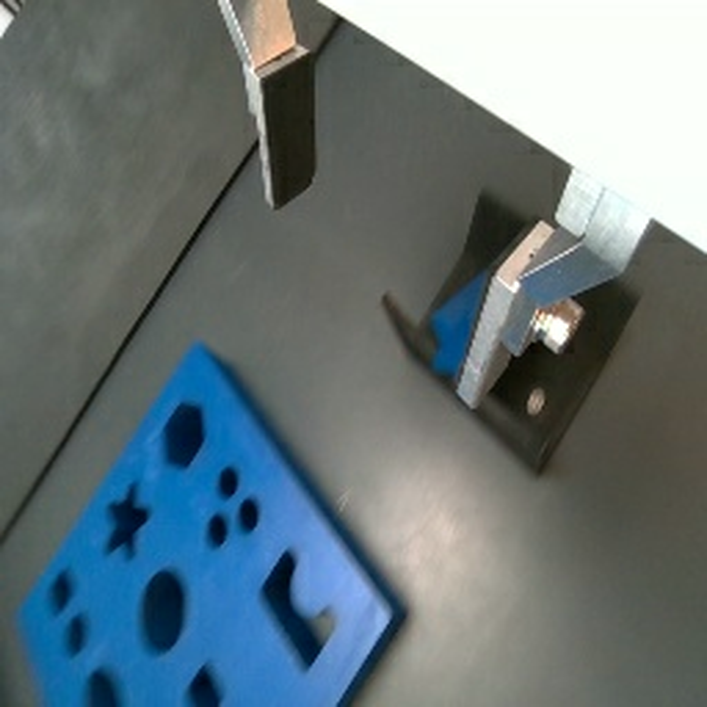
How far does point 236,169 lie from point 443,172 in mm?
222

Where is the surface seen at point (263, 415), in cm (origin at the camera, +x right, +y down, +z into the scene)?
(-6.9, 3.8, 36.6)

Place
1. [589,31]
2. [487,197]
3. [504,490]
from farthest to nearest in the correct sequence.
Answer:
[487,197]
[504,490]
[589,31]

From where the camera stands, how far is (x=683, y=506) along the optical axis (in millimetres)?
262

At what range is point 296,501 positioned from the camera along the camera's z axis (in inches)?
11.67

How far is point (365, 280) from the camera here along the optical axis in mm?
381

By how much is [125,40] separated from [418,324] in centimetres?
34.7

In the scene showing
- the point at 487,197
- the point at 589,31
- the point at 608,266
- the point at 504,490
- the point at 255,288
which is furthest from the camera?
the point at 255,288

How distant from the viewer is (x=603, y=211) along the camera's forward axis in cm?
8.6

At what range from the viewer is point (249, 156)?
0.472 metres

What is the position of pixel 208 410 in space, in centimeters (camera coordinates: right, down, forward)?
(-10.8, 3.2, 34.2)

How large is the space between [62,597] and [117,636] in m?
0.081

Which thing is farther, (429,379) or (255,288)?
(255,288)

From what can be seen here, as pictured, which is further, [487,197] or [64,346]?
[64,346]

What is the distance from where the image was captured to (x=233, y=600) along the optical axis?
29.4cm

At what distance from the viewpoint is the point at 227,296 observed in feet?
1.415

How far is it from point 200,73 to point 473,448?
37.8 centimetres

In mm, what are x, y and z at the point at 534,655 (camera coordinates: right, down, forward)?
(119, 141, 269)

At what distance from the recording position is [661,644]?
249 mm

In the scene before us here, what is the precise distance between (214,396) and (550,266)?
292mm

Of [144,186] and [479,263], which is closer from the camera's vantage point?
[479,263]

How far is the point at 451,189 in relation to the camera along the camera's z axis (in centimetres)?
37.5

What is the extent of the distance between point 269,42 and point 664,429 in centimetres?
29.4
